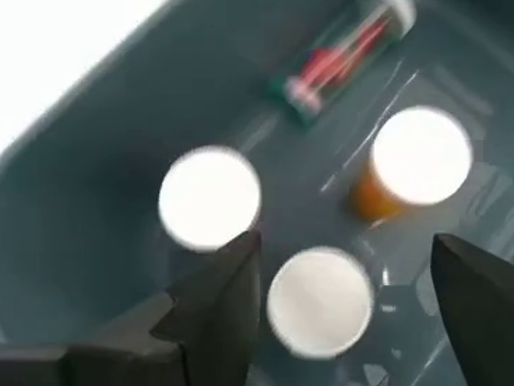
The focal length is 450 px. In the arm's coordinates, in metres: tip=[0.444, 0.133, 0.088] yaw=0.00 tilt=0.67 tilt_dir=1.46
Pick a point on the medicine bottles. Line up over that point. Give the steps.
Medicine bottles: pixel (321, 301)
Where the gripper would land: (346, 254)
Error right in the image ≈ -0.007 m
Error up in the image ≈ -0.012 m
Image right, in the arm's axes = (cos(yaw), sin(yaw)) = (cos(0.00), sin(0.00)) = (1.000, 0.000)
Image up, in the arm's axes = (-sin(yaw), cos(yaw)) = (0.000, 1.000)
Move = error right × image right + error up × image up = -0.007 × (1.000, 0.000) + (-0.012) × (0.000, 1.000) = (-0.007, -0.012) m
Target = tip + move = (0.444, 0.133) + (-0.007, -0.012) = (0.437, 0.121) m
Distance to move = √((-0.007)² + (-0.012)²) = 0.014 m
Lined up before the move (within 0.02 m)? 0.014 < 0.02, so yes
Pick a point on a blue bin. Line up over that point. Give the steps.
Blue bin: pixel (53, 168)
Where the gripper would land: (346, 254)
Error right in the image ≈ -0.074 m
Error up in the image ≈ 0.020 m
Image right, in the arm's axes = (cos(yaw), sin(yaw)) = (cos(0.00), sin(0.00)) = (1.000, 0.000)
Image up, in the arm's axes = (-sin(yaw), cos(yaw)) = (0.000, 1.000)
Move = error right × image right + error up × image up = -0.074 × (1.000, 0.000) + 0.020 × (0.000, 1.000) = (-0.074, 0.020) m
Target = tip + move = (0.444, 0.133) + (-0.074, 0.020) = (0.370, 0.153) m
Distance to move = √((-0.074)² + 0.020²) = 0.077 m
Lined up before the move (within 0.02 m)? 0.077 ≥ 0.02, so no
